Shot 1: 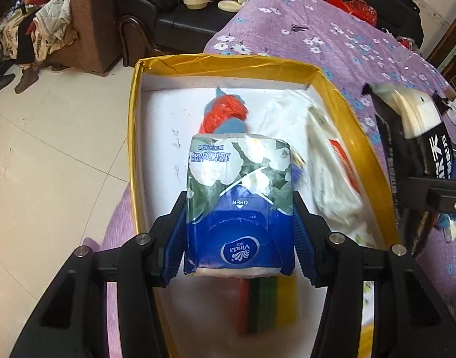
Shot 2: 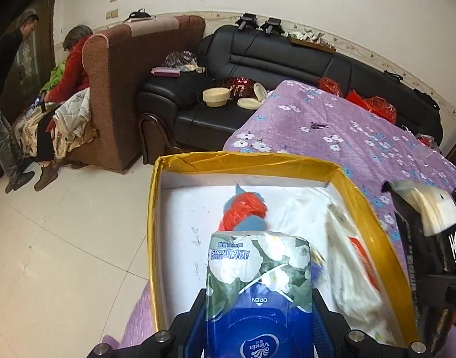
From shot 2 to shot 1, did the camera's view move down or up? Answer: down
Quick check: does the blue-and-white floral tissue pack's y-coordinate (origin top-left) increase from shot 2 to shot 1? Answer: no
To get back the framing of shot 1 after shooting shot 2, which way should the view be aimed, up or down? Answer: down
